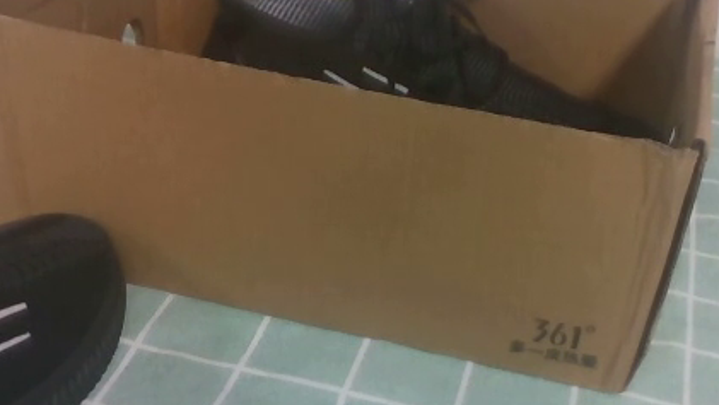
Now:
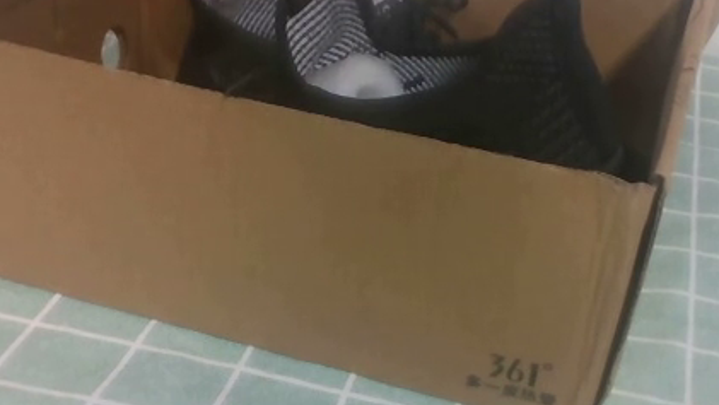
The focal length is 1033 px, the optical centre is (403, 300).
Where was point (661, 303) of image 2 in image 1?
hidden
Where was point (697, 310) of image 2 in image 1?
[696, 311]
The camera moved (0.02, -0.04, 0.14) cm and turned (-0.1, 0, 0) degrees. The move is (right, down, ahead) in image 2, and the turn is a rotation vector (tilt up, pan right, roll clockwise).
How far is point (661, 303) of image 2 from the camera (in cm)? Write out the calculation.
Same point in image 1: hidden, so can't triangulate
Depth by eye ≈ 48.6 cm
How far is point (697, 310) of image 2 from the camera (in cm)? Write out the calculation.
Same point in image 1: (696, 311)
Lens distortion: small
Without the rotation = (696, 311) rotated by (0.1, 0, 0) degrees = (696, 309)
Disparity in x = 696 - 697 = -1 px, too small to triangulate
Depth by eye ≈ 48.4 cm
